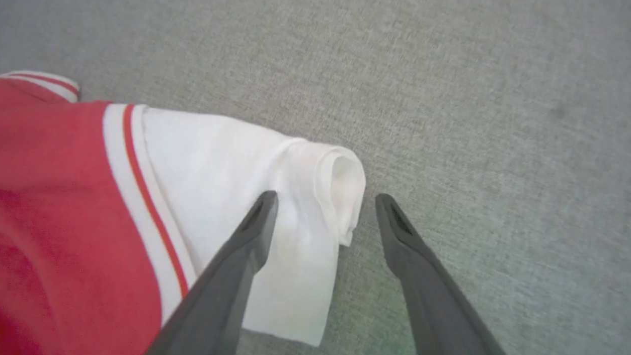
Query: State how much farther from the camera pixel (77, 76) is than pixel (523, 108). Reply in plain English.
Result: Around 2.8 centimetres deeper.
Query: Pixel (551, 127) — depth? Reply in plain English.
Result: Somewhere near 10.6 centimetres.
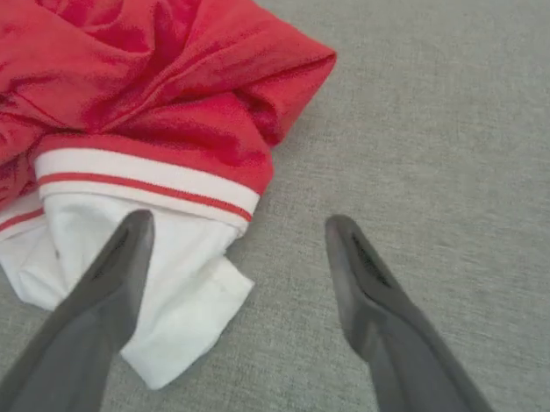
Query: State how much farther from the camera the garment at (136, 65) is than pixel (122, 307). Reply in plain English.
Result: Around 6.2 centimetres deeper.
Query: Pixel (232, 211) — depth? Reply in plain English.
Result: Somewhere near 16.2 centimetres.
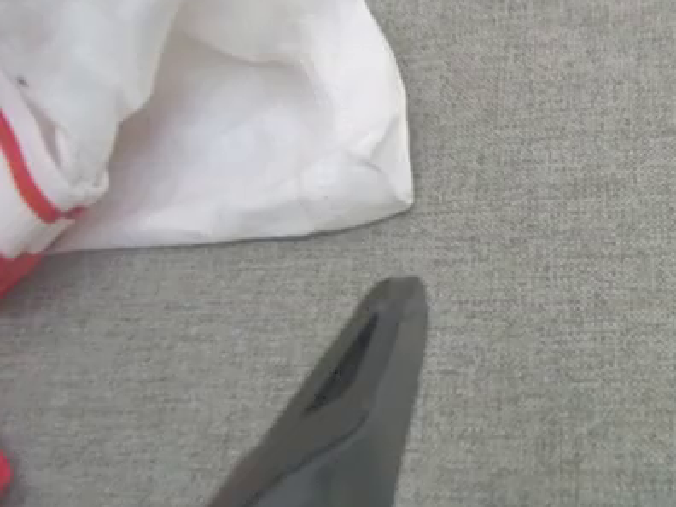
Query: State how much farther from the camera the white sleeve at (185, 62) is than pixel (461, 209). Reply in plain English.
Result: Around 2.4 centimetres deeper.
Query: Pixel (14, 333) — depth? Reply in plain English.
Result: Somewhere near 18.5 centimetres.
